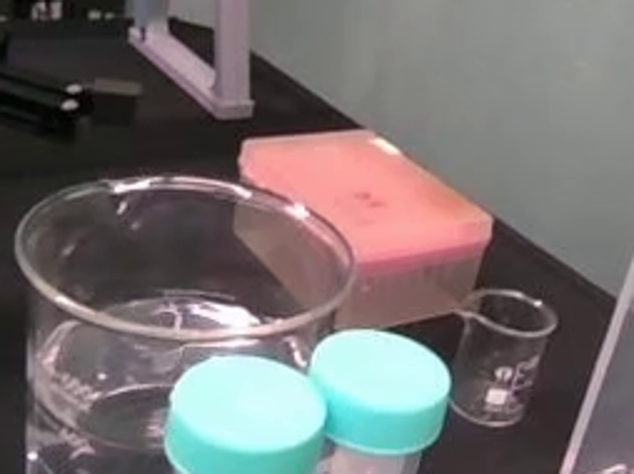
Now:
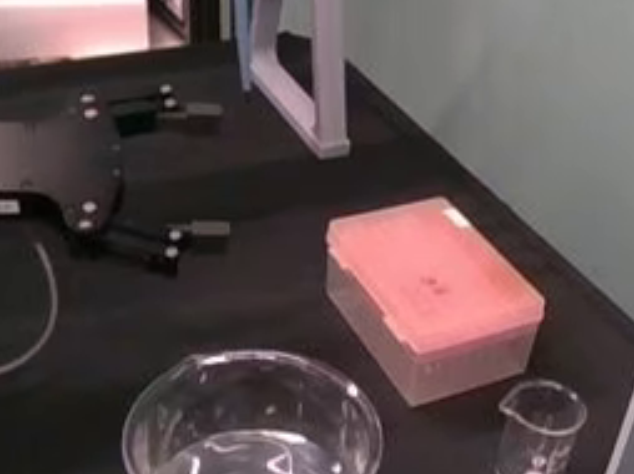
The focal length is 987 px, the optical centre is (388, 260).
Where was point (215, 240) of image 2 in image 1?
[121, 102]
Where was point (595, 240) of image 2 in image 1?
hidden
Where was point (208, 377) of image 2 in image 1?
[127, 209]
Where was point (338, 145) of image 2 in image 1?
[240, 105]
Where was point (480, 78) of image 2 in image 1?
[372, 102]
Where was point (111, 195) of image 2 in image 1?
out of view
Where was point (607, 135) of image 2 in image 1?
[509, 145]
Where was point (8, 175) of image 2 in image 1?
out of view
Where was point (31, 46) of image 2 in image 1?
out of view
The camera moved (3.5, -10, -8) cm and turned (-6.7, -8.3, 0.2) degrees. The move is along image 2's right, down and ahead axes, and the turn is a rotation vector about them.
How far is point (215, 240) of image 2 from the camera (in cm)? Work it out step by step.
Same point in image 1: (121, 102)
Lens distortion: small
With the camera's turn undone = (121, 102) rotated by (6.7, 8.3, -0.2) degrees = (264, -12)
Shift in y = -12 − 240 = -252 px
Pixels from centre = -12 − 260 = -272 px
Depth = (focal length × move down − pixels from centre × move ahead) / shift = (987 × (-10) − (-272) × (-8)) / (-252) = (-9870 − 2176) / (-252) = -12046 / (-252) = 47.8 cm
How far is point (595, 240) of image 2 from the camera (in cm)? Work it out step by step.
Same point in image 1: hidden, so can't triangulate
Depth by eye ≈ 108.9 cm
